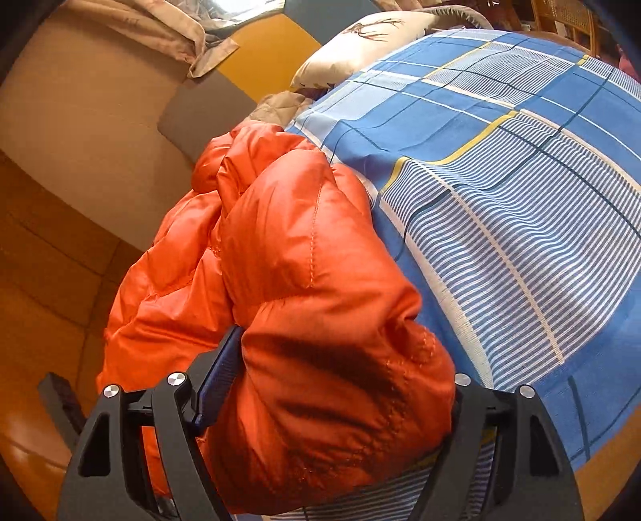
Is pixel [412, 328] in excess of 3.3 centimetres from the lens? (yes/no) yes
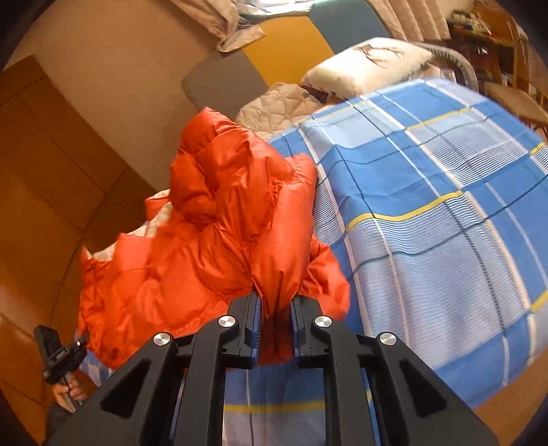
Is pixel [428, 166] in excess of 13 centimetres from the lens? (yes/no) yes
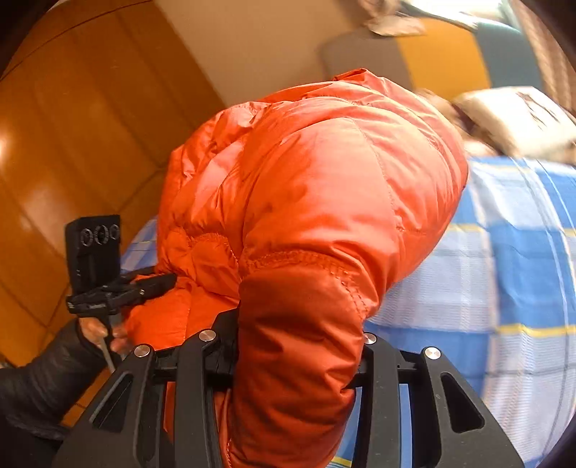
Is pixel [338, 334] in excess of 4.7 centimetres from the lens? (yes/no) yes
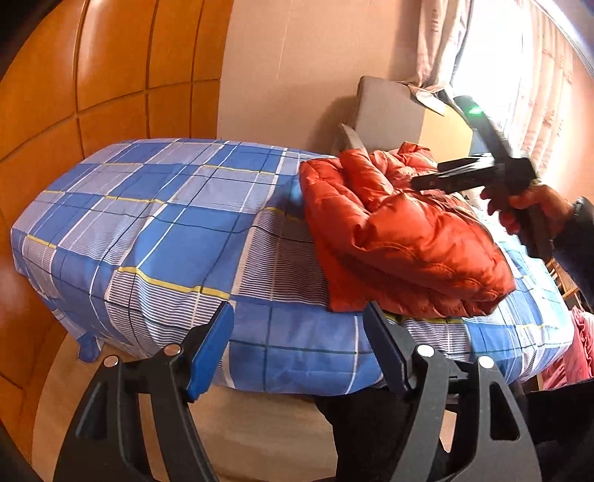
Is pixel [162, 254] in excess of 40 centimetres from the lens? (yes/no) no
